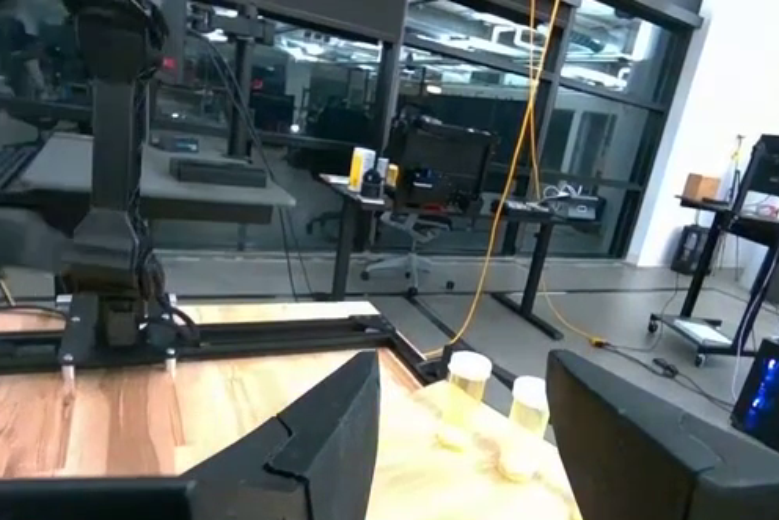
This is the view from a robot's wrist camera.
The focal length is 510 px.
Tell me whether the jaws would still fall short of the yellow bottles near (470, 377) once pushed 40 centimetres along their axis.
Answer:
nope
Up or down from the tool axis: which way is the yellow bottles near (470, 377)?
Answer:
down
